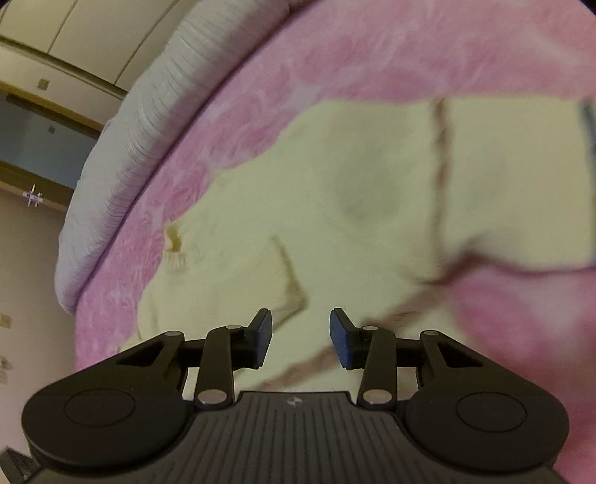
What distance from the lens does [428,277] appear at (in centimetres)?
16.4

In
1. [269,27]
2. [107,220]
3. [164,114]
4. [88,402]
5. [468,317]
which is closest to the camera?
[88,402]

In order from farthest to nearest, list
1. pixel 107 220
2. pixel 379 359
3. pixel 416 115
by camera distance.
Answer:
1. pixel 107 220
2. pixel 416 115
3. pixel 379 359

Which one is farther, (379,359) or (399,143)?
(399,143)

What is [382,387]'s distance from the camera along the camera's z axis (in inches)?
2.42

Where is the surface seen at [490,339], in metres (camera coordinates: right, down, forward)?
(0.114, 0.050, 0.127)

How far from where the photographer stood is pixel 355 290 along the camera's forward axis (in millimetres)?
196

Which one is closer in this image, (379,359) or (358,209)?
(379,359)

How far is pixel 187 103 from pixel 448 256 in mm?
560

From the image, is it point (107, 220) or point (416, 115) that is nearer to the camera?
point (416, 115)

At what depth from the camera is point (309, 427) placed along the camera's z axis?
0.160ft

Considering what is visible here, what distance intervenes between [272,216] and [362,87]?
6.34 inches

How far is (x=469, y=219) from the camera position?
0.503 feet

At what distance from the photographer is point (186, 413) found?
0.050 meters

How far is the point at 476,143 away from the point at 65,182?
3.027 meters

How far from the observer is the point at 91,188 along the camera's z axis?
655mm

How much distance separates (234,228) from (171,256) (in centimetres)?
15.3

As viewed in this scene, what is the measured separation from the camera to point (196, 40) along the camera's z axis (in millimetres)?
408

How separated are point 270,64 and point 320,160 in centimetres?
23.8

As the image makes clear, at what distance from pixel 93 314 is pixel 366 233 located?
35.63 inches

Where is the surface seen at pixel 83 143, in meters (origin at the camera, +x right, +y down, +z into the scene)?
(-2.356, -1.238, 2.270)

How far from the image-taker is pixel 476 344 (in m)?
0.131

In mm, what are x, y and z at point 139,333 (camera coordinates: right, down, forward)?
(-276, 142, 426)
